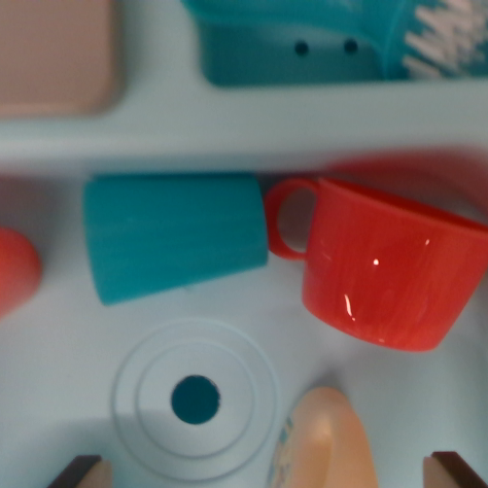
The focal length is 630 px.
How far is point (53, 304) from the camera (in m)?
0.22
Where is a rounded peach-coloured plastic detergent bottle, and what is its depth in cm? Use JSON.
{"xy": [326, 448], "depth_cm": 18.0}
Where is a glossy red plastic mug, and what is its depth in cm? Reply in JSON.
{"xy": [398, 273], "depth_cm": 17.7}
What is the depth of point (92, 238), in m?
0.18
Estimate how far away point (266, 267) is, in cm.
22.5
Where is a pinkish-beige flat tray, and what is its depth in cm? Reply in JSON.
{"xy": [23, 57], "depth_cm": 14.2}
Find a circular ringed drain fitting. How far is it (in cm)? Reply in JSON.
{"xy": [195, 399], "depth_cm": 23.0}
